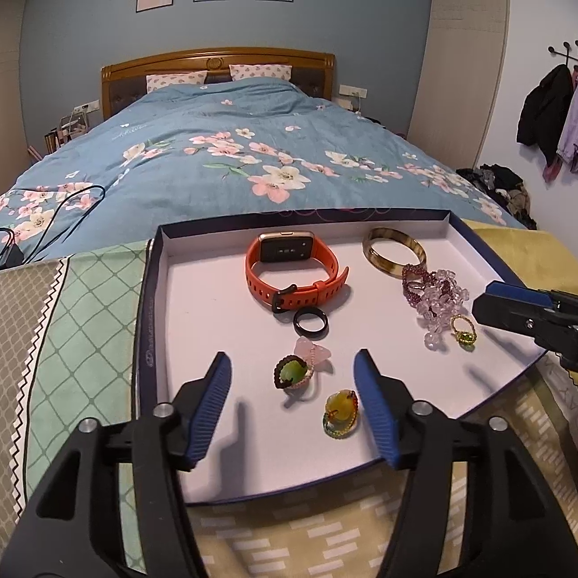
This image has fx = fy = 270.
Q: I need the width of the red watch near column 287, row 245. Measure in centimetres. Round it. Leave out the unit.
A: 7
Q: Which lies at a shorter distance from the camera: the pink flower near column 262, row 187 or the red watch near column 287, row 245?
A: red watch
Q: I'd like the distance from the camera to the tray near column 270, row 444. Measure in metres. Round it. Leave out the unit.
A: 0.12
